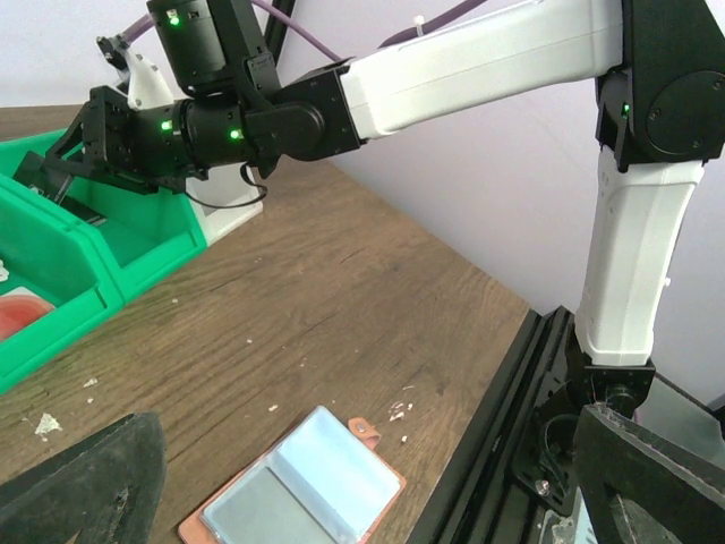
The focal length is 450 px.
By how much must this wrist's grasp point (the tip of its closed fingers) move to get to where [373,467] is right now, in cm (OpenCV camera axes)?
(0.5, 12.4, 27.3)

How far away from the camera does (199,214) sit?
475 mm

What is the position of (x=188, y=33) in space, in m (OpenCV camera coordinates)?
(-0.124, -0.168, 0.304)

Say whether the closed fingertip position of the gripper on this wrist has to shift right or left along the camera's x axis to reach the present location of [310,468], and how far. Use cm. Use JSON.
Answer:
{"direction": "left", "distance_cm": 4.6}

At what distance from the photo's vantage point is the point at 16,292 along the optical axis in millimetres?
376

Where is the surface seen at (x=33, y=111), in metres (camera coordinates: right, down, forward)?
(-0.454, -0.223, 0.597)

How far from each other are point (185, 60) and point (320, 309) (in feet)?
0.97

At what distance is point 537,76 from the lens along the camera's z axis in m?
0.29

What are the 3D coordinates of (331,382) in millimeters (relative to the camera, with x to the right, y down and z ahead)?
(-36, 108, 449)

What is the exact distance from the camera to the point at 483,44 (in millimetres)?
285

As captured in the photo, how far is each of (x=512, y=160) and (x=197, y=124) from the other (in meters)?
0.54

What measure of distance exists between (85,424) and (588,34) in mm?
437

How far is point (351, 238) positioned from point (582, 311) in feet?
1.15

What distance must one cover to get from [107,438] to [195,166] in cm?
32.5

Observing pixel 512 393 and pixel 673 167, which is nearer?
pixel 673 167

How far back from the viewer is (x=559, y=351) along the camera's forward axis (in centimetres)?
65.6

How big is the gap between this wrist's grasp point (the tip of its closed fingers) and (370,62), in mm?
273

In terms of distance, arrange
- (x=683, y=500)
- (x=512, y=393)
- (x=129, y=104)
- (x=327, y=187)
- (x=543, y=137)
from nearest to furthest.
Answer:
(x=683, y=500)
(x=129, y=104)
(x=512, y=393)
(x=543, y=137)
(x=327, y=187)

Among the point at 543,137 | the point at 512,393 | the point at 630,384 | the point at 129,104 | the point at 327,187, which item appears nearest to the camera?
the point at 129,104

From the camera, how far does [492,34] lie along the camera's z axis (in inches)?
11.08

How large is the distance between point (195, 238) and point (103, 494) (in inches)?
16.70

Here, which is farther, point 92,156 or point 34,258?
point 34,258

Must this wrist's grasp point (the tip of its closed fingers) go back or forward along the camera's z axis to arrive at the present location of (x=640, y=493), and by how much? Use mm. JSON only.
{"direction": "back", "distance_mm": 22}

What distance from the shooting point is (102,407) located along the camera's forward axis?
340mm

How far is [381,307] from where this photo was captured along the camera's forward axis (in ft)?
1.88

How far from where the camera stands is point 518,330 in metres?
0.67

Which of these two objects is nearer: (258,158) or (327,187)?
(258,158)
